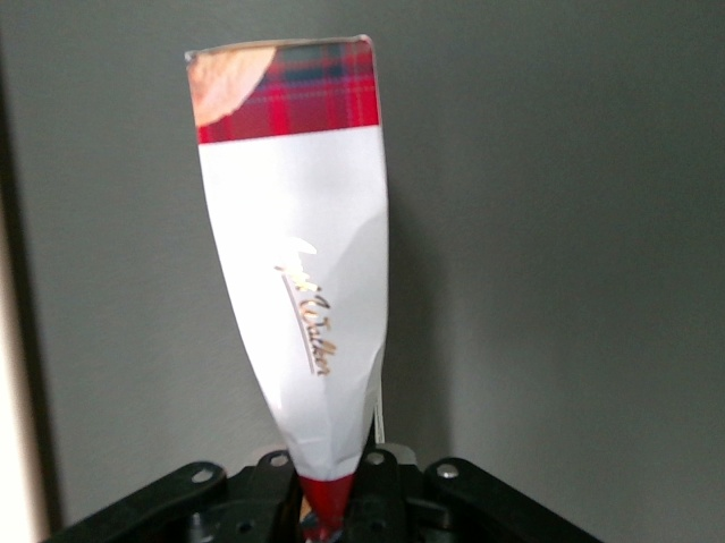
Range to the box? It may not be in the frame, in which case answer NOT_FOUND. About 9.8 centimeters.
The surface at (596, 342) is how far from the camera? About 19.6 centimeters.
